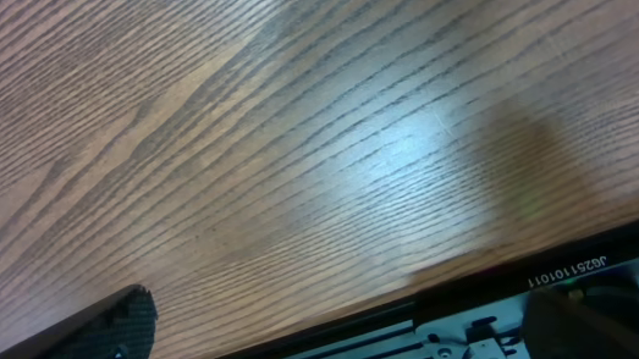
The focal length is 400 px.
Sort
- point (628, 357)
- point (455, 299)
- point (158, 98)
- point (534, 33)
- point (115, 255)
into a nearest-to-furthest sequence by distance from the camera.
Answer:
point (628, 357) → point (534, 33) → point (158, 98) → point (455, 299) → point (115, 255)

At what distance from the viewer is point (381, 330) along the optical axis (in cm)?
28.5

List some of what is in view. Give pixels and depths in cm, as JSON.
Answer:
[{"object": "printed serial label", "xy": [566, 271], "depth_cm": 22.2}, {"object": "black metal mounting rail", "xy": [354, 336], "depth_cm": 29.1}]

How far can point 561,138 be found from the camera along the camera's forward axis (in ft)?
0.663

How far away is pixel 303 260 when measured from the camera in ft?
0.894

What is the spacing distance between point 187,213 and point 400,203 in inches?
5.27

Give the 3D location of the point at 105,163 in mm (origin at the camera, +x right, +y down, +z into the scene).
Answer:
(-126, -10, 239)

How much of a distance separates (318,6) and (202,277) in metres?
0.206

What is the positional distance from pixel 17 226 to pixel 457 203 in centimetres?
29.1

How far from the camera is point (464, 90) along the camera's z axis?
192mm

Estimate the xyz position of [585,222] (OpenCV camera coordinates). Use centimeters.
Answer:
(16.1, 2.6, 23.1)

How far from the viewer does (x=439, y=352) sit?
274 mm

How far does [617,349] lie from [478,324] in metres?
0.201

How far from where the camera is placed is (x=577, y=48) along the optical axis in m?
0.175

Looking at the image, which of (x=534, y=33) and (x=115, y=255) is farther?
(x=115, y=255)

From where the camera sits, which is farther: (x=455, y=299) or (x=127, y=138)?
(x=455, y=299)

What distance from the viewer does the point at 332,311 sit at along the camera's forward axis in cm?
30.1

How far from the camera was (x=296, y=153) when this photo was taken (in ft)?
0.731
